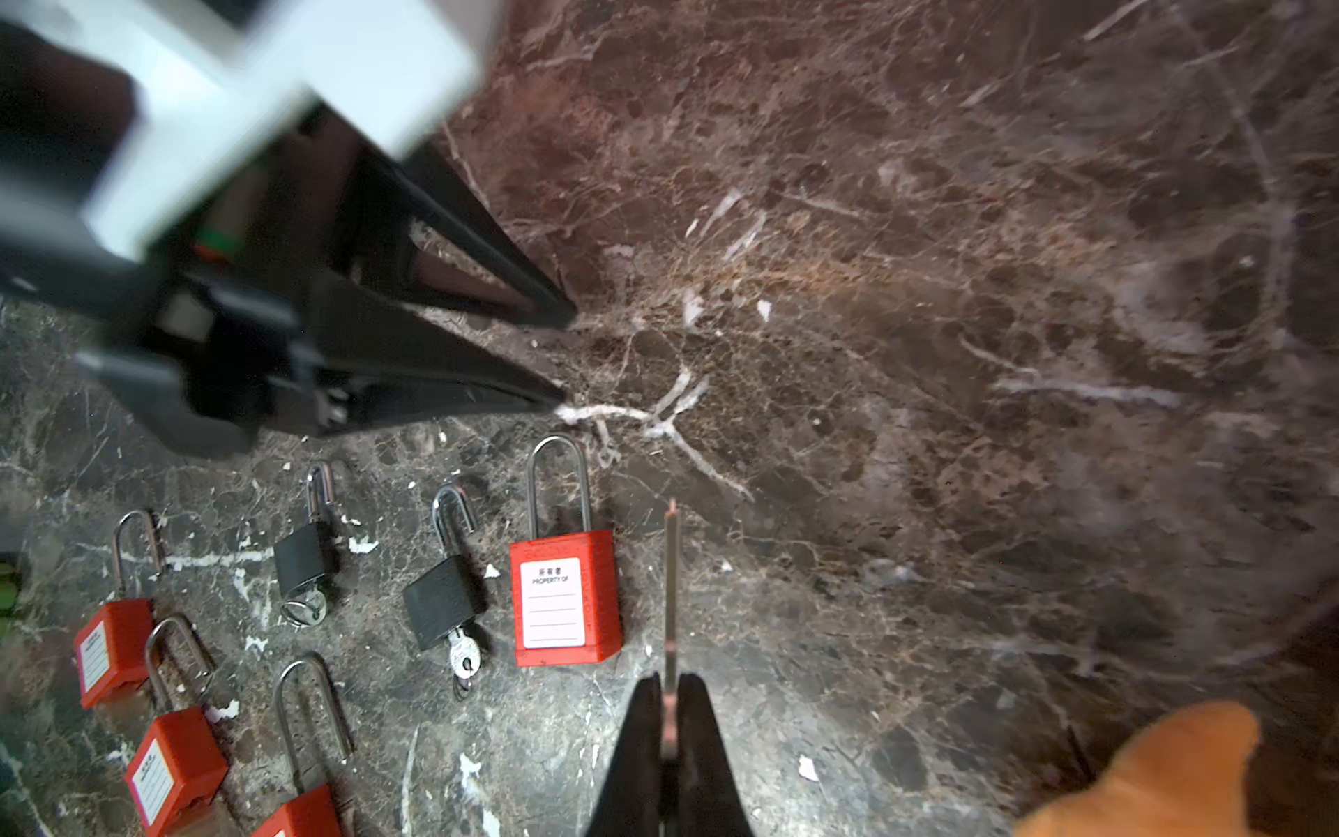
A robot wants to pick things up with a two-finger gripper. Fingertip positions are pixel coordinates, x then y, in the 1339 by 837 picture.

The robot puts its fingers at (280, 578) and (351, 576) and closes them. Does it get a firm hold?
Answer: Yes

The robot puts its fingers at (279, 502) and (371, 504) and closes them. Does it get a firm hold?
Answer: No

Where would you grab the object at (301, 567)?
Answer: [[266, 559], [365, 561]]

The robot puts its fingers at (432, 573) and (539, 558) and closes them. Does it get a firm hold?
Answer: No

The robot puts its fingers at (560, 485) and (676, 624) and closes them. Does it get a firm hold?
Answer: No

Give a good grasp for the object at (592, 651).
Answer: [[527, 523], [629, 672]]

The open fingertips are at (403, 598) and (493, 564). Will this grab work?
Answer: Yes

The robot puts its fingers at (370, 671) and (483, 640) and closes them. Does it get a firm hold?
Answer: No

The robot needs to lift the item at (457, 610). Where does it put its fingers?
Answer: [[424, 499], [464, 693]]

